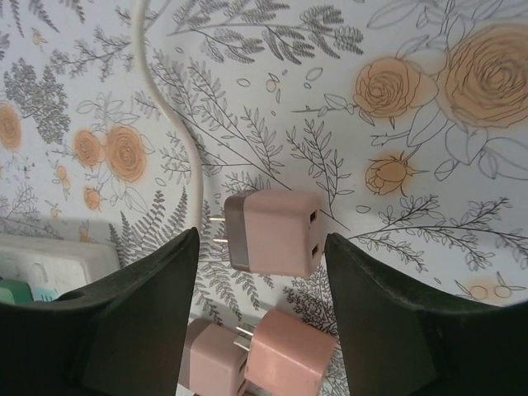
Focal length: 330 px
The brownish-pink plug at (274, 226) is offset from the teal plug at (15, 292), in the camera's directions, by 21.1 cm right, 6.5 cm up and 11.0 cm back.
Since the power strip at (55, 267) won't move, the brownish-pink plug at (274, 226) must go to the left in the image to meet it.
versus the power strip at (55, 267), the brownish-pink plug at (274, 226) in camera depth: closer
